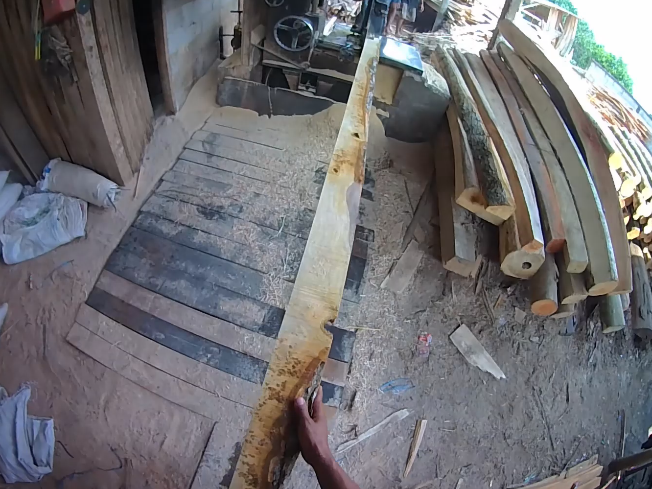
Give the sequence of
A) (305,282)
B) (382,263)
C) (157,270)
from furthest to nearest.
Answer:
1. (382,263)
2. (157,270)
3. (305,282)

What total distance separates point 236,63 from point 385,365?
242.6 cm

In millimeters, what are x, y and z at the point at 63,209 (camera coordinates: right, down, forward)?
(-1664, -238, 1372)

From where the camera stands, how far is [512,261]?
4.649 feet

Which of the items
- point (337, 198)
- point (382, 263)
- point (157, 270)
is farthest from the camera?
point (382, 263)

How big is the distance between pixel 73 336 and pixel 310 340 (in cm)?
141.0

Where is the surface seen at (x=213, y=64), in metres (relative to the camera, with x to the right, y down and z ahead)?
(-1.087, -1.867, 2.540)

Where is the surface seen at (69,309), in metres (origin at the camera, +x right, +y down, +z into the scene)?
(-1.419, 0.368, 1.199)

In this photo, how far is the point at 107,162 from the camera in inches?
57.85

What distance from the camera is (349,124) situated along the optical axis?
118.1 centimetres

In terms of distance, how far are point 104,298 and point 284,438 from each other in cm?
137.8

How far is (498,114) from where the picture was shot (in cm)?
210.8

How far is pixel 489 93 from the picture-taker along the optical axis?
2.308 metres

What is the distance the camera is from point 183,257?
154.1 cm

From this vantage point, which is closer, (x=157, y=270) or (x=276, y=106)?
(x=157, y=270)

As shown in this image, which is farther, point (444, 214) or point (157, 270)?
point (444, 214)

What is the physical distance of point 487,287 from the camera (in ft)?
5.500

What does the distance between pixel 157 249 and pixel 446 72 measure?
2953 mm

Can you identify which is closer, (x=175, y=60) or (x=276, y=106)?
(x=175, y=60)

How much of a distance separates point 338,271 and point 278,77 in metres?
2.209

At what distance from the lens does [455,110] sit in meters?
1.934

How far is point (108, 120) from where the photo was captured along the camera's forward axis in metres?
1.285

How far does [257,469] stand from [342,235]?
2.047 ft
